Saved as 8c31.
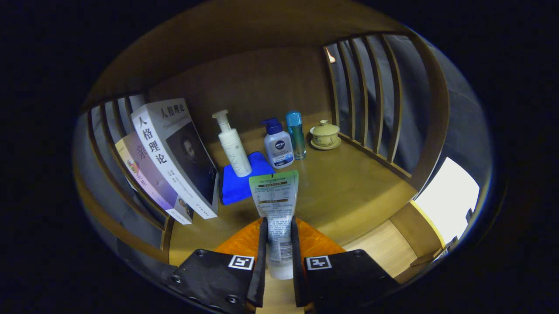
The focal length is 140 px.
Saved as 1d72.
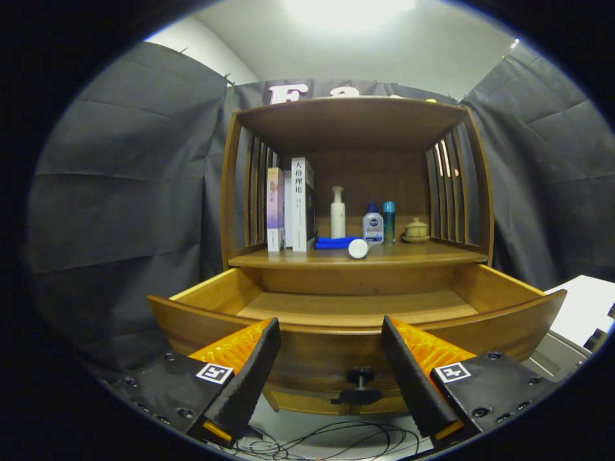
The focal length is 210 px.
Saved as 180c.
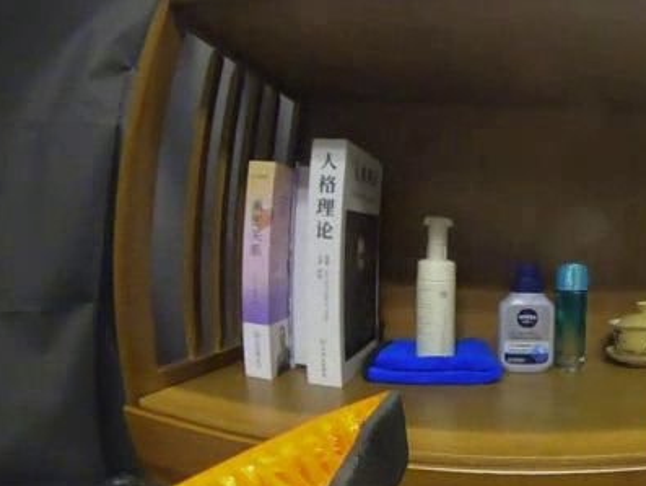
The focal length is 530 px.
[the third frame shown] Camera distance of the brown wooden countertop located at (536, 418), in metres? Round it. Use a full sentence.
The brown wooden countertop located at (536, 418) is at a depth of 0.39 meters.

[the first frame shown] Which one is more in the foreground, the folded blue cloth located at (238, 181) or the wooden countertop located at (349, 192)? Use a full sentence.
In the depth comparison of the folded blue cloth located at (238, 181) and the wooden countertop located at (349, 192), the closer one is the wooden countertop.

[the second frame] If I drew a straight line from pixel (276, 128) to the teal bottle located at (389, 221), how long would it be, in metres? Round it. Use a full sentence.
From pixel (276, 128) to the teal bottle located at (389, 221) it is 0.44 meters.

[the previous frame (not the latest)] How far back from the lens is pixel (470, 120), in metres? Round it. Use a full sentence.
The depth of pixel (470, 120) is 0.29 meters.

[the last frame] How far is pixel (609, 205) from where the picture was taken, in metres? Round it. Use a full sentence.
Relative to the camera, pixel (609, 205) sits at a depth of 0.59 meters.

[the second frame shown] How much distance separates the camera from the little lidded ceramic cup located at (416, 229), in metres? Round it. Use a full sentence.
The distance from the camera to the little lidded ceramic cup located at (416, 229) is 0.56 meters.

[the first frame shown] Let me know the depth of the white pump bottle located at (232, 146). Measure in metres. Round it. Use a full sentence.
The range from the camera to the white pump bottle located at (232, 146) is 0.28 meters.

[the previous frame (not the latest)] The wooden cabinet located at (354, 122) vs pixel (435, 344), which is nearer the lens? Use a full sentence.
Of the wooden cabinet located at (354, 122) and pixel (435, 344), the camera is closer to pixel (435, 344).

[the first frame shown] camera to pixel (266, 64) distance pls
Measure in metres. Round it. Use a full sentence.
Relative to the camera, pixel (266, 64) sits at a depth of 0.28 meters.

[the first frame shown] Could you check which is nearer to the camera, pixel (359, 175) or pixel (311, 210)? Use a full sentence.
In the comparison between pixel (359, 175) and pixel (311, 210), the closer to the camera is pixel (311, 210).

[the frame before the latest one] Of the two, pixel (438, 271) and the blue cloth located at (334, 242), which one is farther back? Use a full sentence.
Of pixel (438, 271) and the blue cloth located at (334, 242), the more distant from the viewpoint is the blue cloth located at (334, 242).

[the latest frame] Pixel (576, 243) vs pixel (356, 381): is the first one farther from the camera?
Yes

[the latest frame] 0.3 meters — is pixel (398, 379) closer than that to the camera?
No

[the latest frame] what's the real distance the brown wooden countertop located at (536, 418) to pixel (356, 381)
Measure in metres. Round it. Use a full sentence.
The distance from the brown wooden countertop located at (536, 418) to pixel (356, 381) is 0.19 meters.

